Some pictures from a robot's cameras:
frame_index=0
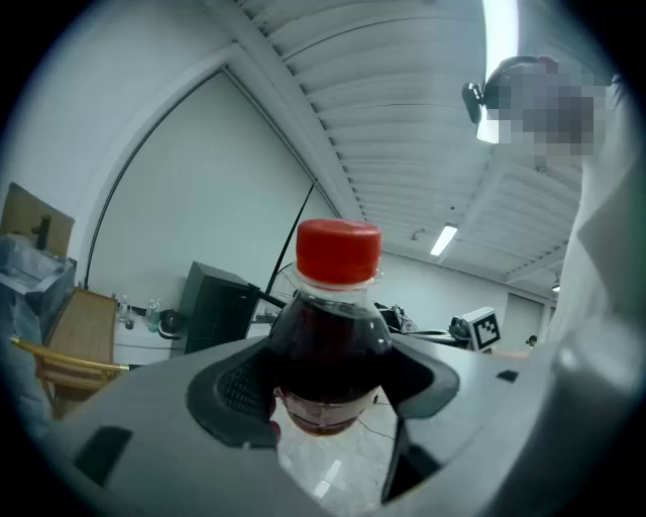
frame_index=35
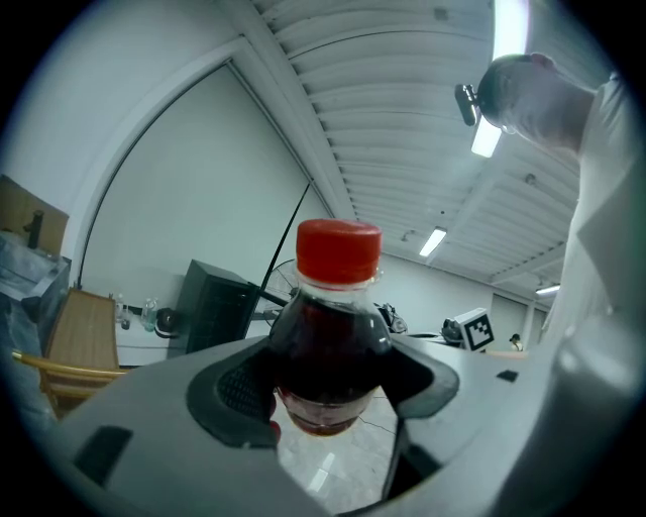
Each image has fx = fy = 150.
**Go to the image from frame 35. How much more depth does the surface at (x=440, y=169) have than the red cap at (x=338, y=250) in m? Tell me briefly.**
About 1.34 metres further away.

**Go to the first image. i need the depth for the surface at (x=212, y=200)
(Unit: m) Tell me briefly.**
Roughly 1.11 metres.

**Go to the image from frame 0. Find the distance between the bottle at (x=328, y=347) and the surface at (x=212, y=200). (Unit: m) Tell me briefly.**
Looks like 1.52 metres.

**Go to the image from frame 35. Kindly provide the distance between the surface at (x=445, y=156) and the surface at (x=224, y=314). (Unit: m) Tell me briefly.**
Around 2.69 metres.

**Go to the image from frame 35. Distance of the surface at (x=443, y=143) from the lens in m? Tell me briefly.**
Looks like 1.11 metres.

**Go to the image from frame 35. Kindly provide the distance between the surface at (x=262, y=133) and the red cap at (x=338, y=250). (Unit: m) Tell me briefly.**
Somewhere around 1.89 metres.

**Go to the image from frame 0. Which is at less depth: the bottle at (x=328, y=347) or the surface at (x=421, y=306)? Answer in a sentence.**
The bottle at (x=328, y=347) is nearer the lens.

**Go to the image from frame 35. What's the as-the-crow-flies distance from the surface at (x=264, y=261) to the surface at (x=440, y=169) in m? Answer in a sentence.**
They're about 2.45 metres apart.

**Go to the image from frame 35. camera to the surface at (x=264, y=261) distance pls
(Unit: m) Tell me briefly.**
Estimated at 1.83 metres.

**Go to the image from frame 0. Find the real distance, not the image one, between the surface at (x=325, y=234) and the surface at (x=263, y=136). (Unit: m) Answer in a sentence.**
I'd say 1.89 metres.

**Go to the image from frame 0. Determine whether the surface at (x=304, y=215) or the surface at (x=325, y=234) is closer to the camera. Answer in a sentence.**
The surface at (x=325, y=234) is closest.

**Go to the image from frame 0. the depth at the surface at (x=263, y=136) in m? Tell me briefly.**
1.30 metres or so.

